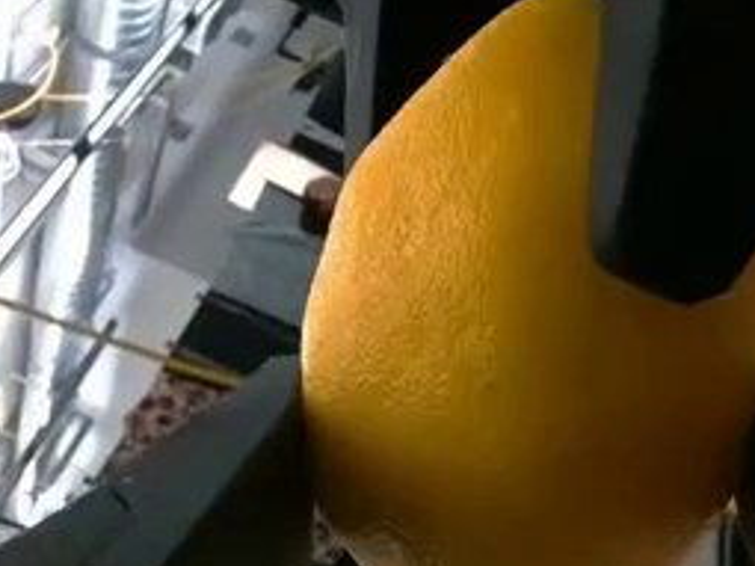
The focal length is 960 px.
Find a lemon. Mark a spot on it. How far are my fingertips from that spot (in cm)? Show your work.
Where the fingertips would meet: at (545, 394), depth ≈ 11.0 cm
Lemon: at (531, 398), depth ≈ 8.0 cm
Ahead = object depth − fingertip depth = 8.0 − 11.0 = -3.0 cm
Right of the fingertips ≈ -0.4 cm
Down from the fingertips ≈ -0.5 cm
Distance = √(ahead² + right² + down²) = √((-3.0)² + (-0.4)² + (-0.5)²) = 3.1 cm
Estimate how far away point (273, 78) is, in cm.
556.7
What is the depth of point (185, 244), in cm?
540.6
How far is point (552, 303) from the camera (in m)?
0.08
